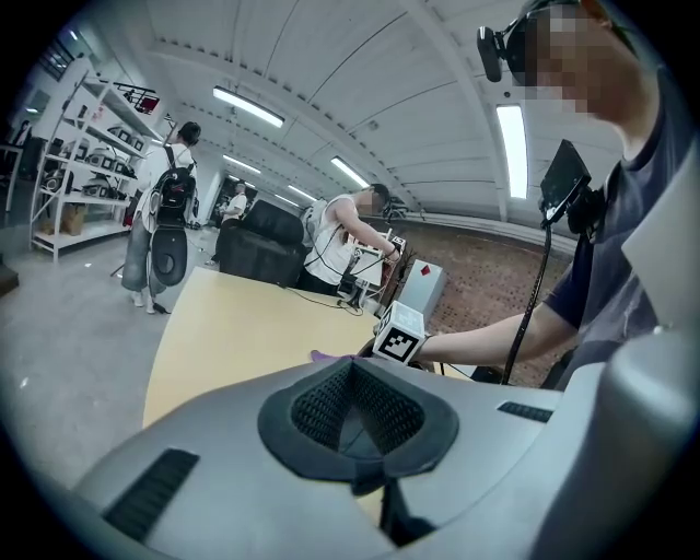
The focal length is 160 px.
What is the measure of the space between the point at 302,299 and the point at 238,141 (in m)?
4.974

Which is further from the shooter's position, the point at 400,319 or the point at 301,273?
the point at 301,273

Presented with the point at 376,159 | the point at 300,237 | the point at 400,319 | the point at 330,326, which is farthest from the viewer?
the point at 376,159

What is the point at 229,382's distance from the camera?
23.4 centimetres

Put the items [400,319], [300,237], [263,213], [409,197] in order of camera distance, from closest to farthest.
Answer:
[400,319]
[263,213]
[300,237]
[409,197]

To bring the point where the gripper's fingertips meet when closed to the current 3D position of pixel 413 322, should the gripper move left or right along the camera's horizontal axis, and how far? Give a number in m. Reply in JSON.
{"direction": "right", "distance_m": 0.102}

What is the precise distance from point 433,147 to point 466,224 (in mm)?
1522

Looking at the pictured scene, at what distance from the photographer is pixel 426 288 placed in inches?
103.04

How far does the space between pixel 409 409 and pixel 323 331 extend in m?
0.575

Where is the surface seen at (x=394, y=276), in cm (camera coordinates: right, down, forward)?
(99.7, -4.5, 373.6)

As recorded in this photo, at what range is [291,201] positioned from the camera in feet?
16.503

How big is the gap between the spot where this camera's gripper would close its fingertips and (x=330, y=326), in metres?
0.593

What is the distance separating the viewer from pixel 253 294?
2.082ft

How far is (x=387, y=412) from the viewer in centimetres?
7.1

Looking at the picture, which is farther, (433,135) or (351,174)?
(351,174)

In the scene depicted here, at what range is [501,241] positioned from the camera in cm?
230.3

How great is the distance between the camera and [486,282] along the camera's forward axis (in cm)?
239.5

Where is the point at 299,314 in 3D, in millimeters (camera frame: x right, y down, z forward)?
(-213, 150, 658)

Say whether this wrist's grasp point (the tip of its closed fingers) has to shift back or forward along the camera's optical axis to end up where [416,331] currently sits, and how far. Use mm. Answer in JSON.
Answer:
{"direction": "forward", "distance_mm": 145}

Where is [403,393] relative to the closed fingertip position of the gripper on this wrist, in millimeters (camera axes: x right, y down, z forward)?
(16, 0, -44)

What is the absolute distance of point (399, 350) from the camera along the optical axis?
261 mm

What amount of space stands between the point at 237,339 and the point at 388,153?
10.112ft

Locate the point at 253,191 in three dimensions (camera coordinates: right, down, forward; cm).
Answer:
(-316.9, -280.3, 457.5)

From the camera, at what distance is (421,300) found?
2627mm

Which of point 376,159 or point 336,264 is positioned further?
point 376,159

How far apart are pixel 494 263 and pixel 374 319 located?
274.6 cm

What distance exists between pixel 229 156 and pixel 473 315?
23.034ft
